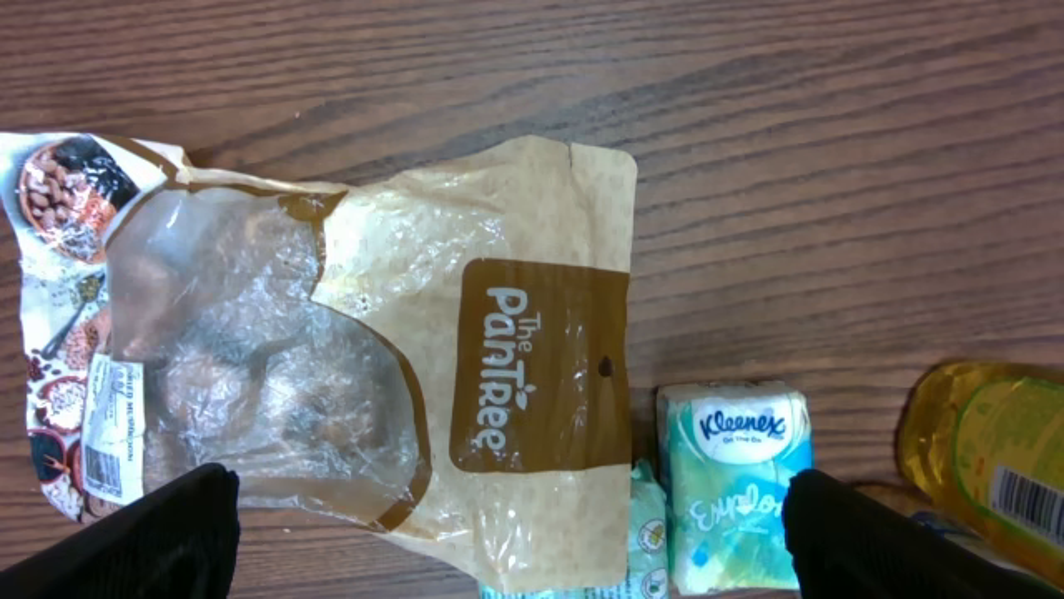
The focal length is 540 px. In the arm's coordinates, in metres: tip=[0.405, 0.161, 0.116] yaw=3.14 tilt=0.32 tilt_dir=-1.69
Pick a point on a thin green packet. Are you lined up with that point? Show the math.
Thin green packet: at (649, 524)
Spot straight below the gripper: (518, 376)
Offset right in the image ≈ 0.047 m
Offset up in the image ≈ -0.058 m
Image right, in the arm's axes = (cos(yaw), sin(yaw)) = (cos(3.14), sin(3.14)) = (-1.000, 0.002)
Image up, in the arm's axes = (-sin(yaw), cos(yaw)) = (-0.002, -1.000)
Move = offset right * image right + offset up * image up = 0.047 * (-1.000, 0.002) + (-0.058) * (-0.002, -1.000) = (-0.047, 0.058) m
Target = tip + move = (0.405, 0.161) + (-0.047, 0.058) = (0.358, 0.219) m
Distance to move = sqrt((-0.047)^2 + 0.058^2) = 0.075 m
Lined up (within 0.02 m)? 0.075 >= 0.02, so no
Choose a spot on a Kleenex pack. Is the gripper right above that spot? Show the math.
Kleenex pack: at (733, 426)
Spot straight below the gripper: (518, 376)
Offset right in the image ≈ 0.077 m
Offset up in the image ≈ -0.022 m
Image right, in the arm's axes = (cos(yaw), sin(yaw)) = (cos(3.14), sin(3.14)) = (-1.000, 0.002)
Image up, in the arm's axes = (-sin(yaw), cos(yaw)) = (-0.002, -1.000)
Move = offset right * image right + offset up * image up = 0.077 * (-1.000, 0.002) + (-0.022) * (-0.002, -1.000) = (-0.077, 0.022) m
Target = tip + move = (0.405, 0.161) + (-0.077, 0.022) = (0.328, 0.183) m
Distance to move = sqrt((-0.077)^2 + 0.022^2) = 0.080 m
Lined up (within 0.02 m)? 0.080 >= 0.02, so no
